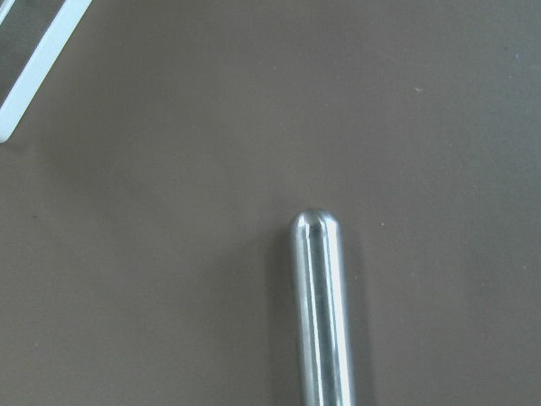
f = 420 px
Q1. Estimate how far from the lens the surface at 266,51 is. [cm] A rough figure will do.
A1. Roughly 21 cm.

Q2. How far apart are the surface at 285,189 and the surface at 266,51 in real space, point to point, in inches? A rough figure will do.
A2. They're about 3 in apart.

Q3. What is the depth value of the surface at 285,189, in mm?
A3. Close to 203 mm.

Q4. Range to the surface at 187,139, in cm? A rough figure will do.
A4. Estimated at 21 cm.

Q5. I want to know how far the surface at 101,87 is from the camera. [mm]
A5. 208 mm or so.

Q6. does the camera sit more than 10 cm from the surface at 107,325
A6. Yes

